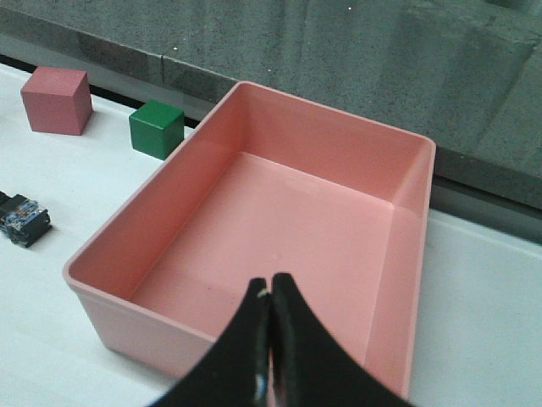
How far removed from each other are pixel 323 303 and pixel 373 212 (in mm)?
155

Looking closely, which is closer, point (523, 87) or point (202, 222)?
point (202, 222)

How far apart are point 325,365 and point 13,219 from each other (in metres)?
0.412

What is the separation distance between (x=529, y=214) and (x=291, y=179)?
0.291m

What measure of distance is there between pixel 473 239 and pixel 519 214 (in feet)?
0.204

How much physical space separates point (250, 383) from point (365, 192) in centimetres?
49.0

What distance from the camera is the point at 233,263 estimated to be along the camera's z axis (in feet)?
1.403

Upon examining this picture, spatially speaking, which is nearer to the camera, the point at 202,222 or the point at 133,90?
the point at 202,222

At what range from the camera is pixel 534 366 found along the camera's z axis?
0.402 meters

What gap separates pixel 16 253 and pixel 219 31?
1.297ft

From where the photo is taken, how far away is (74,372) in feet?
1.092

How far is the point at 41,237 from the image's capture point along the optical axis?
0.423m

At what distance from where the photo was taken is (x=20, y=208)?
40.9 centimetres

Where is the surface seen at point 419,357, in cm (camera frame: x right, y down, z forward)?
(14.0, 15.2, 39.0)

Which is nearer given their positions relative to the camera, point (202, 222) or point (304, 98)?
point (202, 222)

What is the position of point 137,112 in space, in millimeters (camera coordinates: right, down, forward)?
(-161, -100, 515)

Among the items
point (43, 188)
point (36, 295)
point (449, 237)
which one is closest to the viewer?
point (36, 295)

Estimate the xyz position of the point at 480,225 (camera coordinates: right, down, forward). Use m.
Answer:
(0.271, 0.040, 0.537)

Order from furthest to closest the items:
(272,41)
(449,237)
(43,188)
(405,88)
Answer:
(272,41) > (405,88) > (449,237) > (43,188)

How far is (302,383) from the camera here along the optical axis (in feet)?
0.217

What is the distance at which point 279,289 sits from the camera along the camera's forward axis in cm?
10.2

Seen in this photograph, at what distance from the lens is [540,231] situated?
51.7 centimetres

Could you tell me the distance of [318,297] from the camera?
0.415m
